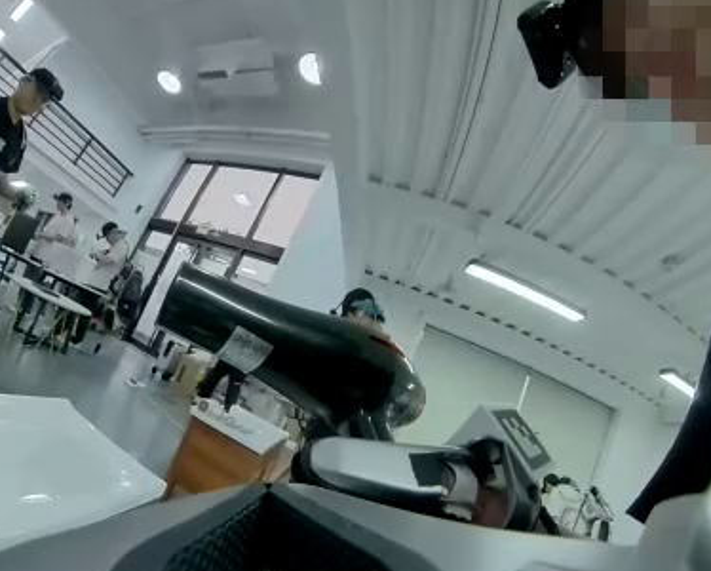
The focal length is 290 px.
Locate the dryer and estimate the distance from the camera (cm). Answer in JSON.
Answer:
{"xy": [278, 347], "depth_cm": 17.6}

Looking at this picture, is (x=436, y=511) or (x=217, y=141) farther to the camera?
(x=217, y=141)

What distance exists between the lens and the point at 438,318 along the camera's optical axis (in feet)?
13.175

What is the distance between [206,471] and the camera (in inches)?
38.45

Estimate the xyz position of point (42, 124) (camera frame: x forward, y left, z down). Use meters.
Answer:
(2.854, 4.852, -3.184)

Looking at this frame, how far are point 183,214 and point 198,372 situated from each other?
3.549m

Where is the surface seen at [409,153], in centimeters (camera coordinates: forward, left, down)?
(213.7, -41.6, -95.2)

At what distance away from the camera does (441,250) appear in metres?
3.065

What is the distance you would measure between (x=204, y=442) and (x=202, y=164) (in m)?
6.207

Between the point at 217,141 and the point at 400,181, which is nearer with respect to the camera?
the point at 400,181

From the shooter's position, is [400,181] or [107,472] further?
[400,181]

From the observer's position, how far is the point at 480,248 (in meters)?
2.691

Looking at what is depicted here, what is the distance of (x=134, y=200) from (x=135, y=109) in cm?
203.7

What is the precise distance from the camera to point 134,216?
475.2 centimetres

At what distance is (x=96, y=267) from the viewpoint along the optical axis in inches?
79.22

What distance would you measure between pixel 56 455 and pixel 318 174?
554.9cm

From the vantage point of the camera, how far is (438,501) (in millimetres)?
136

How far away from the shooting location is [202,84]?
4225 millimetres
